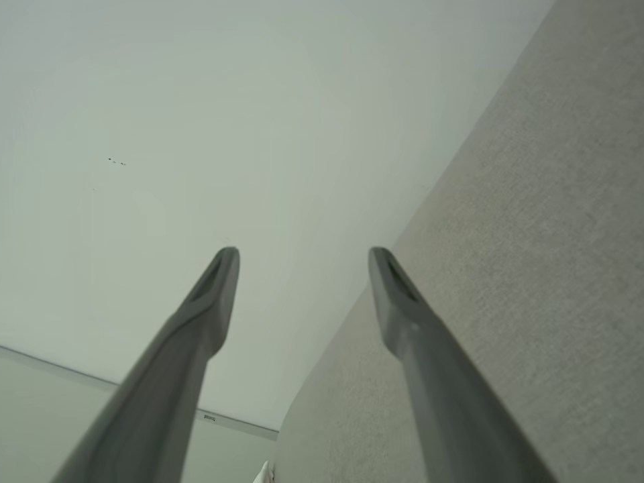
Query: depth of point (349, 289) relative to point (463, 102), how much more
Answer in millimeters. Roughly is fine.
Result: 225 millimeters
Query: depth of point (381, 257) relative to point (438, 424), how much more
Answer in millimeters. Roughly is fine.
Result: 36 millimeters
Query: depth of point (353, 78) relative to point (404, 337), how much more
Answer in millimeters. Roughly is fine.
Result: 432 millimeters
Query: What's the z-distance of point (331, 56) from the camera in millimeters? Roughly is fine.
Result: 496 millimeters
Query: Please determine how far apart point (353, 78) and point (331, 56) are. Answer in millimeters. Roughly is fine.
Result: 48 millimeters
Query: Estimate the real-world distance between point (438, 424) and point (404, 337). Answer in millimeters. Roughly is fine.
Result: 21 millimeters
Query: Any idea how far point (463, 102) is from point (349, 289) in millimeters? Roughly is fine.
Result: 427 millimeters
